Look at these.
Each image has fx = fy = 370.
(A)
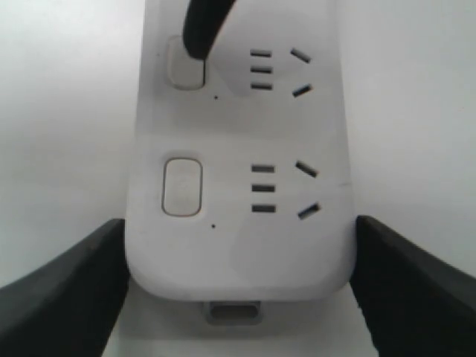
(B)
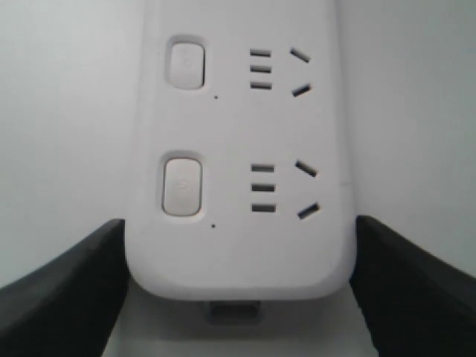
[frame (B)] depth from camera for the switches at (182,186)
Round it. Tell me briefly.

Around 0.11 metres.

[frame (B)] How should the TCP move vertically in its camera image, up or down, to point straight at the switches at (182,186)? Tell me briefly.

I'd say up.

